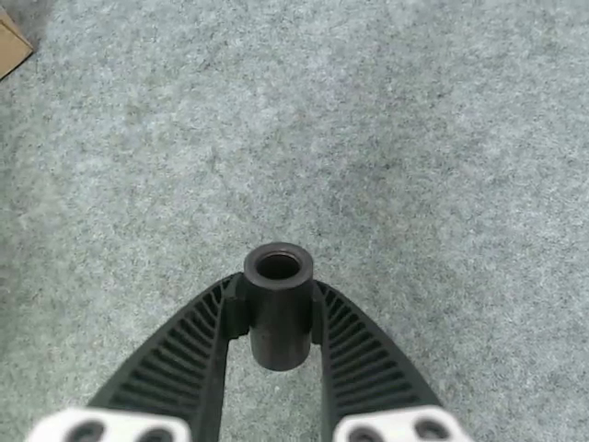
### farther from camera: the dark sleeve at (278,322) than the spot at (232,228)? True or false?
false

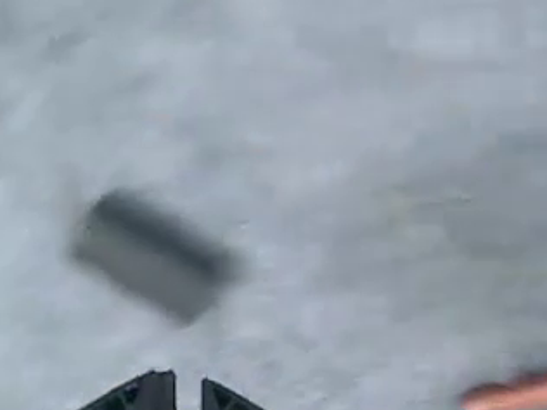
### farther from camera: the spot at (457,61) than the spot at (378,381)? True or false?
false

